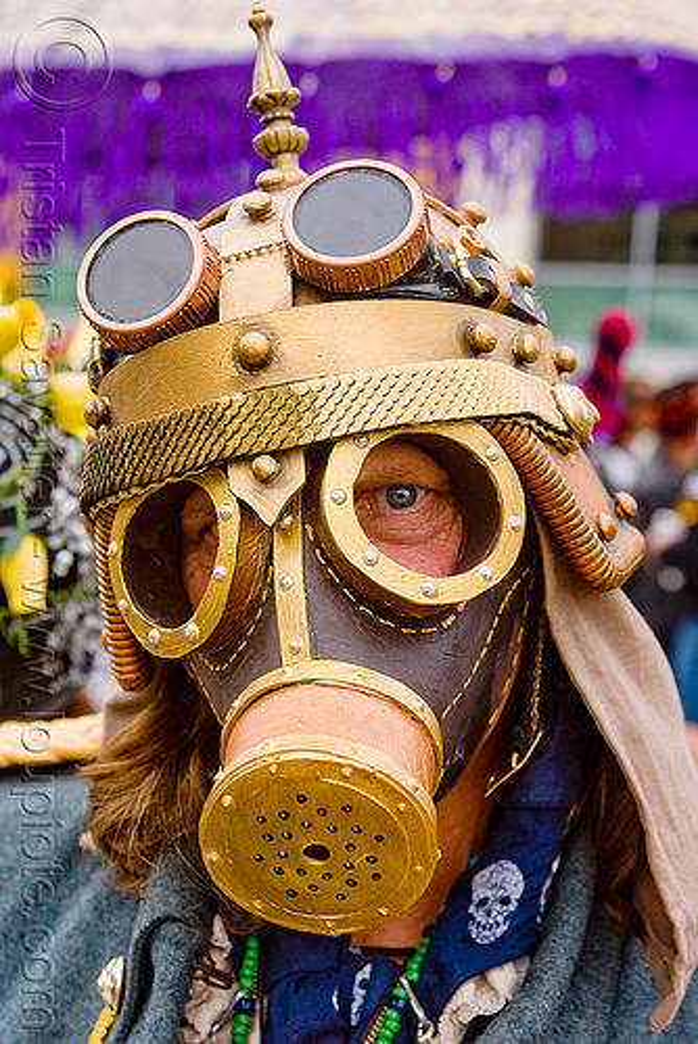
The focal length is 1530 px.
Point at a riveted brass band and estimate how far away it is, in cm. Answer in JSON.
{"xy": [308, 418], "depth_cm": 68.5}
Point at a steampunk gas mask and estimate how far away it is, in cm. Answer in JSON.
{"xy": [331, 506], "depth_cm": 68.2}
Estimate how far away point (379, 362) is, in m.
0.695
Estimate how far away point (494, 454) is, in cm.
70.8
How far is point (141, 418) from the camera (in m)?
0.723
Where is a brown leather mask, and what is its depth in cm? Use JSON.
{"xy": [339, 660], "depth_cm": 67.6}
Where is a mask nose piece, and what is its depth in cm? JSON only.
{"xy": [324, 807], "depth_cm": 64.8}
